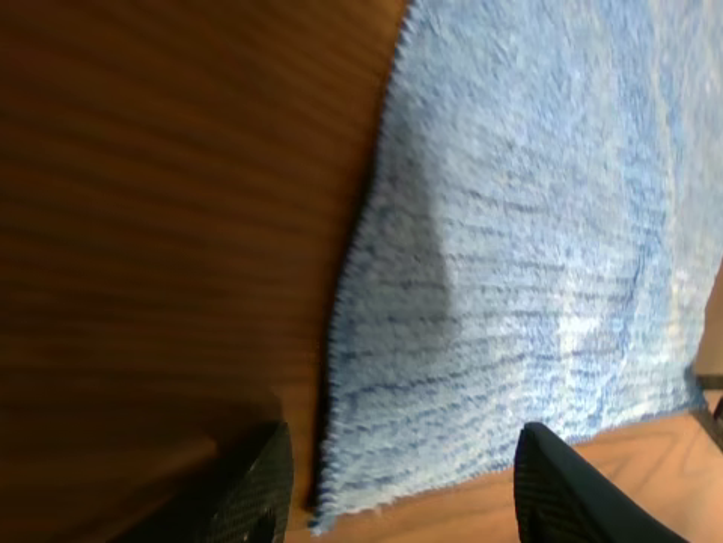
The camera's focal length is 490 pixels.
Of the surface at (524, 116) and the surface at (64, 142), the one nearer the lens is the surface at (64, 142).
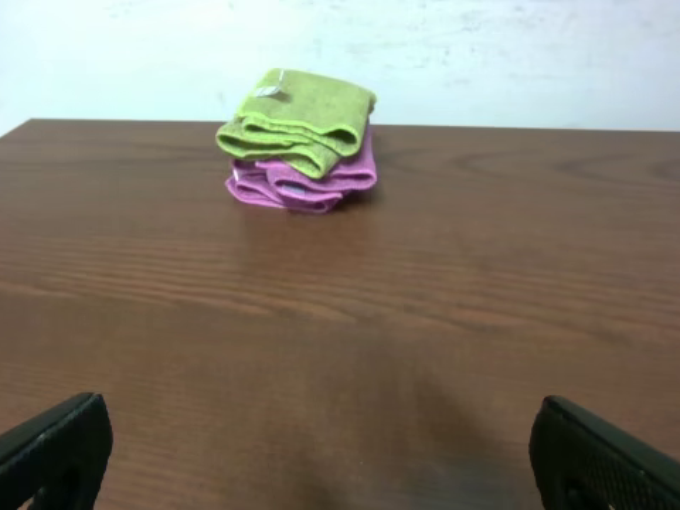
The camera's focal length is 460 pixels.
Of the surface at (472, 145) and the surface at (224, 371), the one nearer the lens is the surface at (224, 371).
